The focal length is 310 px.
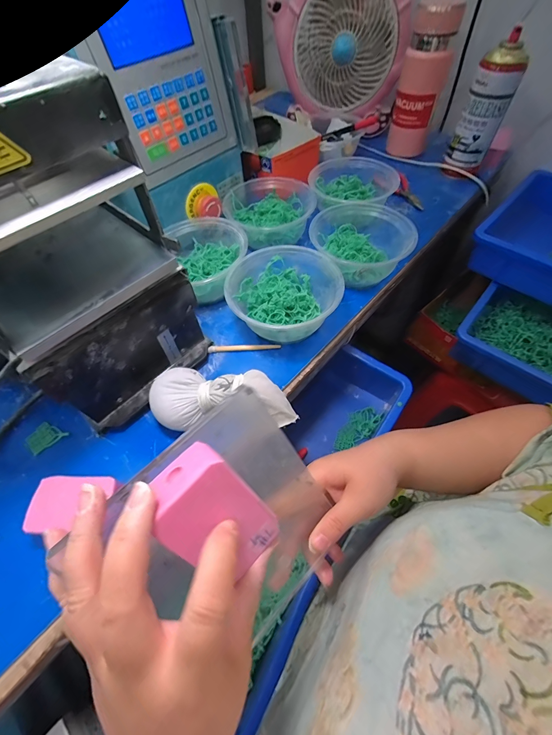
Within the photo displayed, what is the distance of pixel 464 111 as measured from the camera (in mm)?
504

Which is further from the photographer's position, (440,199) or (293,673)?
(440,199)

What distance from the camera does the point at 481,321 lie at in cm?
60.8

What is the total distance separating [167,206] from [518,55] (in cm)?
52.1

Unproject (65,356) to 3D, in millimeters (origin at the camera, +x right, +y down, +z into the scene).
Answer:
(-172, -9, 254)

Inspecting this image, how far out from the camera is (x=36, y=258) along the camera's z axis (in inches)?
10.72

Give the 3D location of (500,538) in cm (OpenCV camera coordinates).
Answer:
(13.5, 10.3, 18.8)

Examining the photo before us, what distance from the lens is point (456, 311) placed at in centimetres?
71.9

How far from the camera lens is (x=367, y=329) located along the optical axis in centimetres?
118.1

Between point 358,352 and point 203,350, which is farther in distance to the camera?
point 358,352

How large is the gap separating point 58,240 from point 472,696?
426 millimetres

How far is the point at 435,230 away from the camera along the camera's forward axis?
53.4cm

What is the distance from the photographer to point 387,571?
0.699 ft

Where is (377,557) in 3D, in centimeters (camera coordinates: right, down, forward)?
(7.4, 13.9, 22.8)

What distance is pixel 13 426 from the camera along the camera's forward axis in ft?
1.136

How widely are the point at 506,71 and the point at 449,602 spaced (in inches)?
25.14

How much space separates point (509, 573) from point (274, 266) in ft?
1.184

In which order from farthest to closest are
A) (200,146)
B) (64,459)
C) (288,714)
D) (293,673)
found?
(200,146) → (64,459) → (293,673) → (288,714)

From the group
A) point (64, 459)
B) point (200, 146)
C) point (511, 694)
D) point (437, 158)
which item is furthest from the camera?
point (437, 158)

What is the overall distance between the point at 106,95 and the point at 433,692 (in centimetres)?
36.8

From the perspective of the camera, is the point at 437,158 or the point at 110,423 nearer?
the point at 110,423

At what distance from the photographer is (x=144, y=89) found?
339 mm
